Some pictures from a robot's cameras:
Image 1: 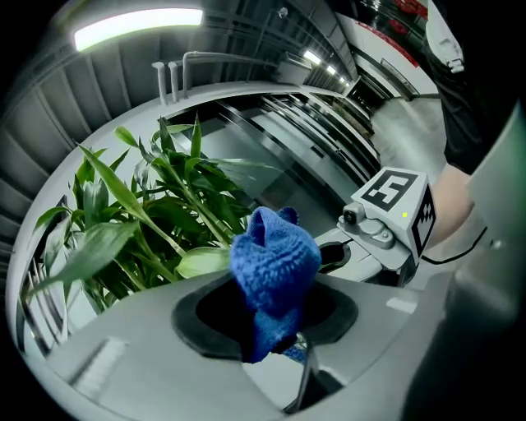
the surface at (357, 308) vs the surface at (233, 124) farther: the surface at (233, 124)
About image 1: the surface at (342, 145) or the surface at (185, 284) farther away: the surface at (342, 145)
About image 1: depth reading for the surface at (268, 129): 1.32 metres
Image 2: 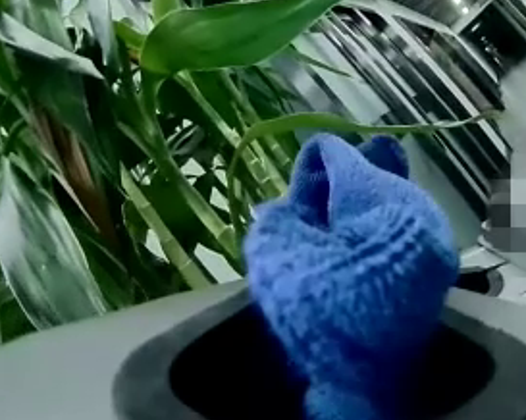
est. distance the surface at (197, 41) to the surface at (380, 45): 2.97 metres
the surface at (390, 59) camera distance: 2.38 metres
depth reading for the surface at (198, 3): 0.38 metres
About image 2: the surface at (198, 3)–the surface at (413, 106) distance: 1.98 metres
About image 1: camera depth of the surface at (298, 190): 1.11 metres
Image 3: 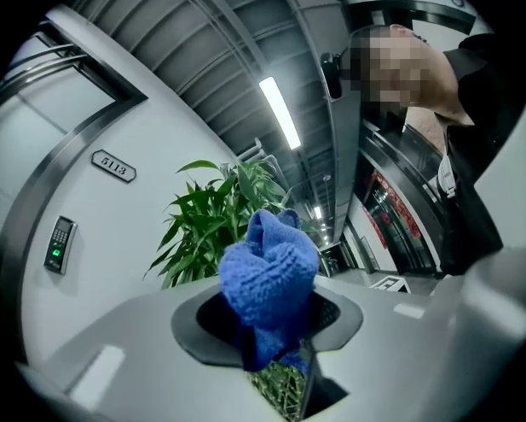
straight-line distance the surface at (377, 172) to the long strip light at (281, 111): 2.58 metres
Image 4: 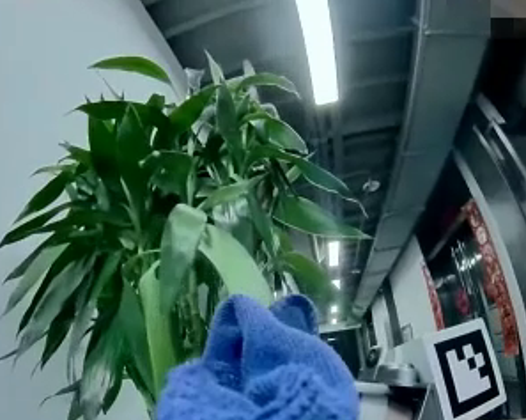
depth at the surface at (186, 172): 0.41 metres
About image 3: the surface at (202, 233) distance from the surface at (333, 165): 3.40 metres
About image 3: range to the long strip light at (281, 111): 1.48 metres
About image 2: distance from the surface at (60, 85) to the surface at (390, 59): 2.95 metres
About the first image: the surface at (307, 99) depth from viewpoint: 2.25 metres
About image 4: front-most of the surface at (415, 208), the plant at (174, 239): the plant at (174, 239)
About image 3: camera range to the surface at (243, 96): 1.44 metres
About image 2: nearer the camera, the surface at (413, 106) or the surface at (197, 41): the surface at (197, 41)
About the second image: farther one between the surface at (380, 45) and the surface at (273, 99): the surface at (380, 45)
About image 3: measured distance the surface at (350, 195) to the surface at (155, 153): 4.79 metres
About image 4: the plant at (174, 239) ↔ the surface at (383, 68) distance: 2.67 metres
